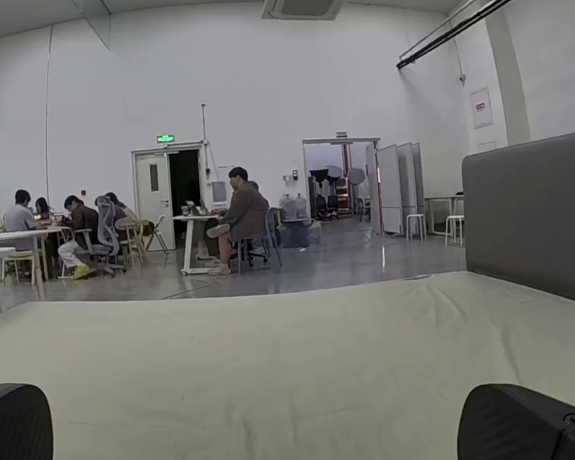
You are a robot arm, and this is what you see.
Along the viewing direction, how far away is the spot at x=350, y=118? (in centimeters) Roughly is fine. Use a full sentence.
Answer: The spot at x=350, y=118 lies at roughly 745 centimeters from the camera.
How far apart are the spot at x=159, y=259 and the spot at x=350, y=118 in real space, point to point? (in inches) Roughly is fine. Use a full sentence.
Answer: Measured in 3D, the distance from the spot at x=159, y=259 to the spot at x=350, y=118 is 190 inches.
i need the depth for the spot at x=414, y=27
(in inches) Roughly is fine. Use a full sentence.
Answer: The spot at x=414, y=27 is at a depth of 298 inches.
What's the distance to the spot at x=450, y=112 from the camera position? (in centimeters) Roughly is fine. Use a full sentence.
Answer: In this image, the depth of the spot at x=450, y=112 is roughly 785 centimeters.
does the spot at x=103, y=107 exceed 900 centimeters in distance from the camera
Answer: No
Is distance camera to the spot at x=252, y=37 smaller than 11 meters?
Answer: Yes
